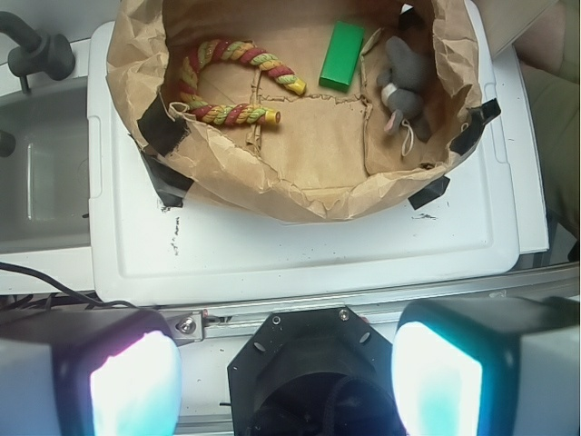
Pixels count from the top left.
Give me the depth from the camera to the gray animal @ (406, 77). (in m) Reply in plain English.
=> Measured from the camera, the gray animal @ (406, 77) is 0.251 m away.
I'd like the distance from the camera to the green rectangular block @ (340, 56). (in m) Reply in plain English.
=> The picture puts the green rectangular block @ (340, 56) at a depth of 0.277 m.
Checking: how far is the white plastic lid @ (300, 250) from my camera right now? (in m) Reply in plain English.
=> In this image, the depth of the white plastic lid @ (300, 250) is roughly 0.285 m.
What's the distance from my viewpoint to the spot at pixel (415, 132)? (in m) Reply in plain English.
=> In this image, the depth of the spot at pixel (415, 132) is roughly 0.275 m.
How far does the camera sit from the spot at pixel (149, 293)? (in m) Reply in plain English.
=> Along the camera's viewing axis, the spot at pixel (149, 293) is 0.283 m out.
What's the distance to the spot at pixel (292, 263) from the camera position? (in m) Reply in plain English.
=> The spot at pixel (292, 263) sits 0.285 m from the camera.
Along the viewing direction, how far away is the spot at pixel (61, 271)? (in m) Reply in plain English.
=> In camera coordinates, the spot at pixel (61, 271) has a depth of 0.292 m.
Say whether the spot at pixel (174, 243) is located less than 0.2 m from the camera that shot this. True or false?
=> false
